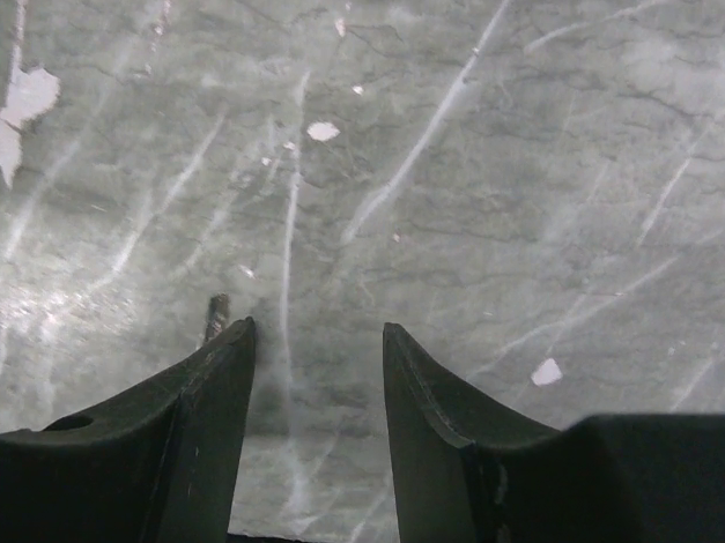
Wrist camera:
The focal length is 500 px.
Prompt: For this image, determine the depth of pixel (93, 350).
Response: The camera is 147 millimeters from pixel (93, 350).

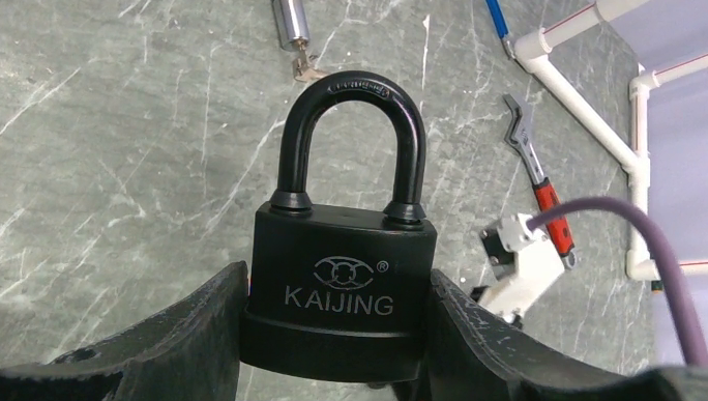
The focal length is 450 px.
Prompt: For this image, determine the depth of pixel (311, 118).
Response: The camera is 125 millimeters from pixel (311, 118).

